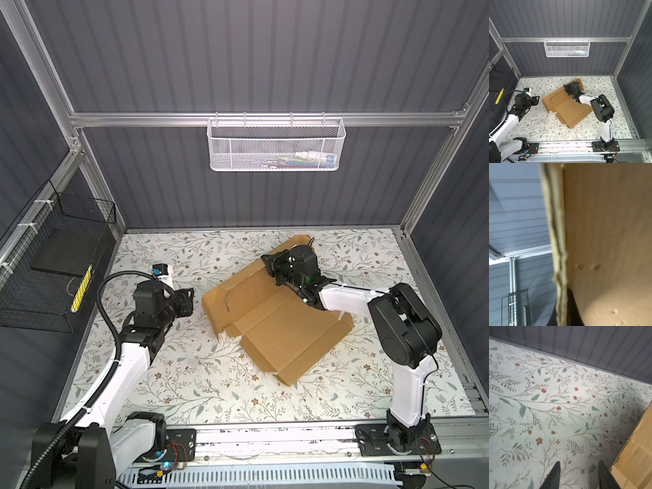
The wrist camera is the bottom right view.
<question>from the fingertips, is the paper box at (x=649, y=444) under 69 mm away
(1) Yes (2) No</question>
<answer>2</answer>
